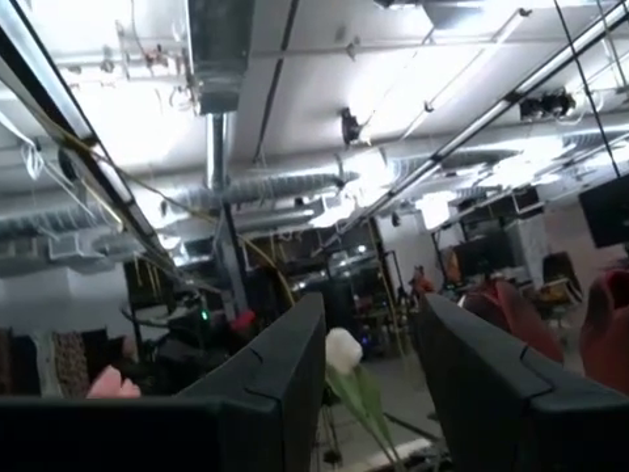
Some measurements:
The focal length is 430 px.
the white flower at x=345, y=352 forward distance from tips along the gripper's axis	0.259 meters.
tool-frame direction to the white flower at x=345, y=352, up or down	Down.
